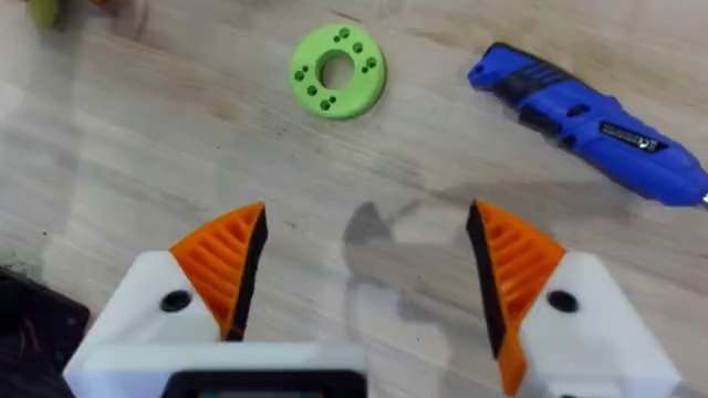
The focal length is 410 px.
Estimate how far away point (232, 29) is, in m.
0.414
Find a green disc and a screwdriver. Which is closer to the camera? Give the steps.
Green disc: pixel (335, 40), depth ≈ 37.8 cm
Screwdriver: pixel (581, 116), depth ≈ 31.0 cm
Comparison: 31.0 < 37.8
Closer to the camera: screwdriver
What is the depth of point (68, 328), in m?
0.434
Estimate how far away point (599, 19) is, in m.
0.355
